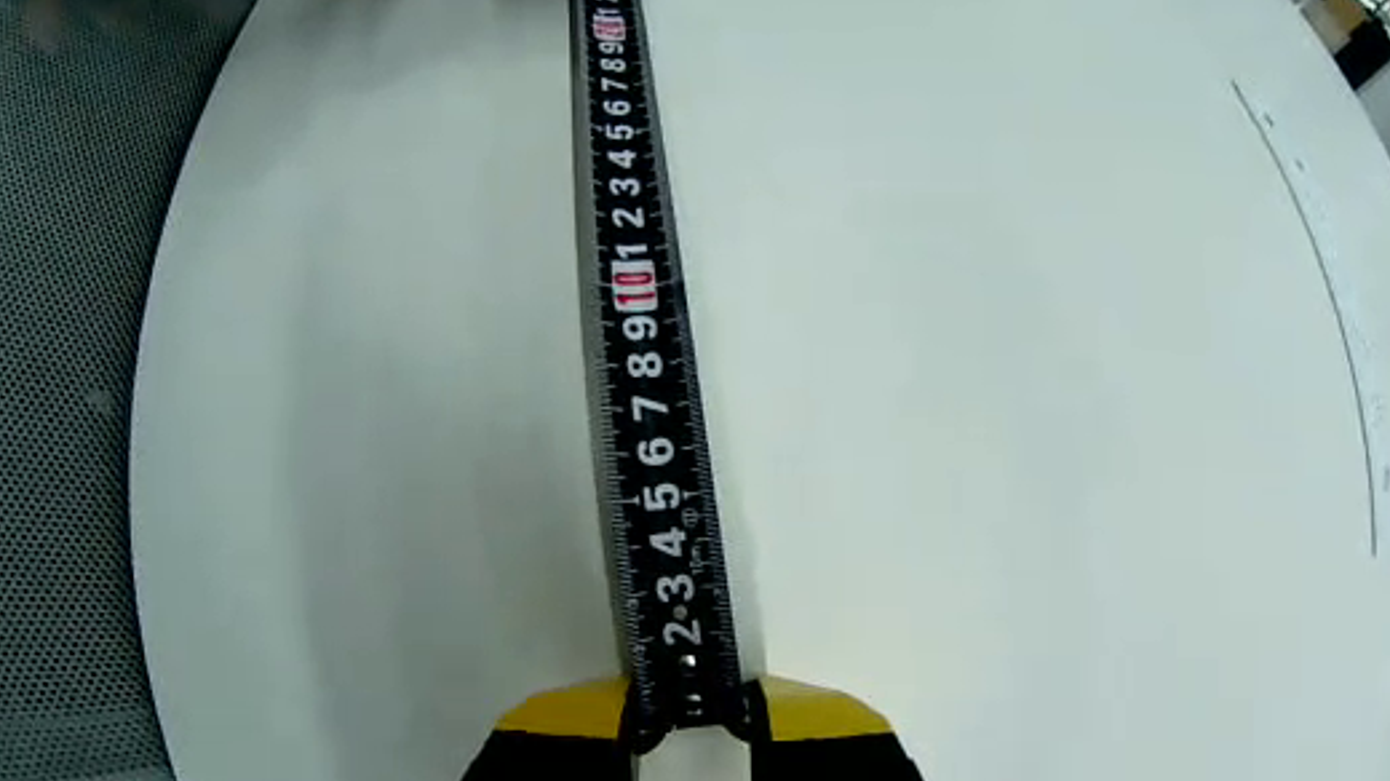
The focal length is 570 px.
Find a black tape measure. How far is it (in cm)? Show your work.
Pixel: (650, 439)
Edges: (595, 361), (693, 349)
Size in pixels = sqrt((693 - 595)^2 + (361 - 349)^2) = 99 px
True size: about 2.2 cm
Distance = focal length * true size / size in pixels = 570 * 2.2 / 99 = 12.7 cm
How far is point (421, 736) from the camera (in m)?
0.12
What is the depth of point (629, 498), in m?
0.12
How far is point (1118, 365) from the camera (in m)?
0.14
